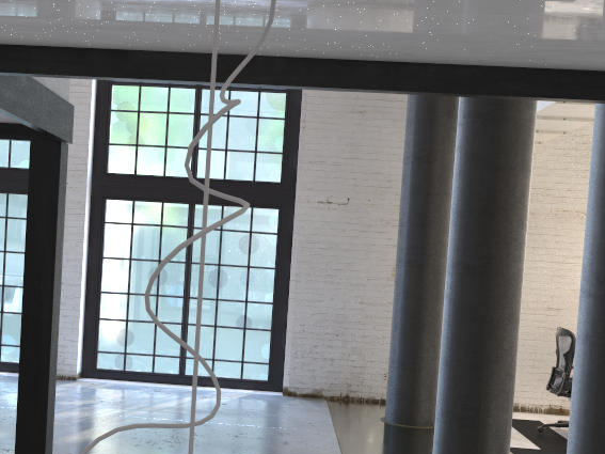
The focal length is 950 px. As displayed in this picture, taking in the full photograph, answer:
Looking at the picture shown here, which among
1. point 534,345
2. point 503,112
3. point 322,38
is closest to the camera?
point 322,38

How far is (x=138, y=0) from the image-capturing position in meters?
2.22

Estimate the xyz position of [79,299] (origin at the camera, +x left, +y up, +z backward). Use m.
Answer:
(2.65, -0.86, -11.06)

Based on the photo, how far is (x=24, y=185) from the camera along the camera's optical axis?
11336 millimetres

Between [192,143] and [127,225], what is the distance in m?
10.8

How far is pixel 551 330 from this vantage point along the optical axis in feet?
36.6

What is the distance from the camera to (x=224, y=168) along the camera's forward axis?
450 inches

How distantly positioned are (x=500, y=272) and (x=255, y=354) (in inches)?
208

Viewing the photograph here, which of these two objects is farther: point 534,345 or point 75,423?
point 534,345

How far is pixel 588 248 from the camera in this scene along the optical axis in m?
3.79

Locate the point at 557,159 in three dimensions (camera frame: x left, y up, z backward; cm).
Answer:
(-288, 75, -1121)

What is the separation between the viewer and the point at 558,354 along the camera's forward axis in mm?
10015

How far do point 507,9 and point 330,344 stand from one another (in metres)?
9.13

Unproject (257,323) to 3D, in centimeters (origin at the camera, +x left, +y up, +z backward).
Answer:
(54, -116, -1142)

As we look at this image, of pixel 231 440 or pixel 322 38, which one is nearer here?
pixel 322 38

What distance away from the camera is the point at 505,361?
6659 mm

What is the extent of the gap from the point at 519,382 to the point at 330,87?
29.4ft

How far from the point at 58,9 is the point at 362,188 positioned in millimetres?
8923

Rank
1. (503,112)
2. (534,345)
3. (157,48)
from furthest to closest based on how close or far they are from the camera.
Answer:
(534,345), (503,112), (157,48)

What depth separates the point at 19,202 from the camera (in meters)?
11.4

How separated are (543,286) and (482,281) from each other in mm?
4797

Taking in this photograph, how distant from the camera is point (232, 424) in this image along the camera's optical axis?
29.6ft

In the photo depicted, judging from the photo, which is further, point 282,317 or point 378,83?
point 282,317
